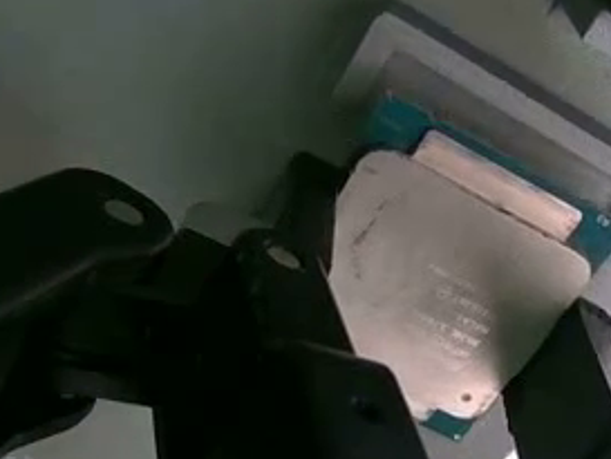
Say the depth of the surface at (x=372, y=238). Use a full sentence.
The camera sees the surface at (x=372, y=238) at a depth of 0.143m.
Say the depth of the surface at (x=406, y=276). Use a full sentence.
The camera sees the surface at (x=406, y=276) at a depth of 0.145m.
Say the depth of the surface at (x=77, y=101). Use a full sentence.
The camera sees the surface at (x=77, y=101) at a depth of 0.166m.
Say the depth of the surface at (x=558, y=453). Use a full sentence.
The camera sees the surface at (x=558, y=453) at a depth of 0.133m.
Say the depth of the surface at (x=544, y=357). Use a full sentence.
The camera sees the surface at (x=544, y=357) at a depth of 0.148m.
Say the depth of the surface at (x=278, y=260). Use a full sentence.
The camera sees the surface at (x=278, y=260) at a depth of 0.114m.
